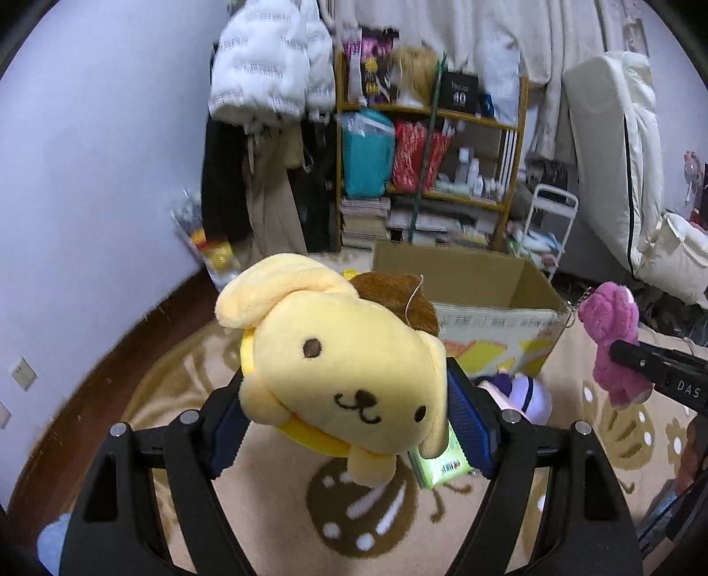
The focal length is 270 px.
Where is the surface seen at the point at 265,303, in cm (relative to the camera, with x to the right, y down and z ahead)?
(-2.9, 0.5, 9.2)

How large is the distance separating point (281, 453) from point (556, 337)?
1.109ft

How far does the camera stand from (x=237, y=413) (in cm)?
8.1

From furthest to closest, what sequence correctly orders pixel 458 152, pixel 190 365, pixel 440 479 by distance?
pixel 458 152
pixel 190 365
pixel 440 479

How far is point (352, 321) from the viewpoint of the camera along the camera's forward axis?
3.47 inches

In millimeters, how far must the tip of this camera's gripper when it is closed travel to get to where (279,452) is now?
185

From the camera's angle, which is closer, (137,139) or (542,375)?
(542,375)

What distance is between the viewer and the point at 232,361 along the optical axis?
1.118 ft

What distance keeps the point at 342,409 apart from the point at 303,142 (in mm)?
1123

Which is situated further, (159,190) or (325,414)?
(159,190)

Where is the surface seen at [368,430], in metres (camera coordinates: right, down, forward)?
(0.006, 0.048, 0.083)

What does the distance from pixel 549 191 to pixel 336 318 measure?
3.161 ft

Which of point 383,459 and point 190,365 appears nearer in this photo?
point 383,459

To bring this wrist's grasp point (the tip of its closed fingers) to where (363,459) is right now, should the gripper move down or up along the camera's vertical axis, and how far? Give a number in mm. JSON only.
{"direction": "down", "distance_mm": 27}

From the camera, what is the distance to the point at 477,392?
0.277ft

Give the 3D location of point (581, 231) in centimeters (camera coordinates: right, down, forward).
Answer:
(122.8, -30.3, 103.4)

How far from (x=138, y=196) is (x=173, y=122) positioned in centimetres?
32.0

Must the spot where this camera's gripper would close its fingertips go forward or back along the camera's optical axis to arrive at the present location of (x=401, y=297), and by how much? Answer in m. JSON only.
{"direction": "back", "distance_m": 0.021}

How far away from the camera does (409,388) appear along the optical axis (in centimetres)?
8.4

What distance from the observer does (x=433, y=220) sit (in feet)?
3.462

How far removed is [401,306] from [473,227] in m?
1.110

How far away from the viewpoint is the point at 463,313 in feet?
0.819

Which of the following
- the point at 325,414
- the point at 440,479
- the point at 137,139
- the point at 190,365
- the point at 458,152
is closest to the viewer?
the point at 325,414

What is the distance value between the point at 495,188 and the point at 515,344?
0.919 meters

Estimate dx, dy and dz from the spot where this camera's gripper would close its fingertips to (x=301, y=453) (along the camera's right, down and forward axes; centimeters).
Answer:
(-4.9, 13.2, 10.7)

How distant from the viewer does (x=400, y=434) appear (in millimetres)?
84

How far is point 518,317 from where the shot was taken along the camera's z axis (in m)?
0.245
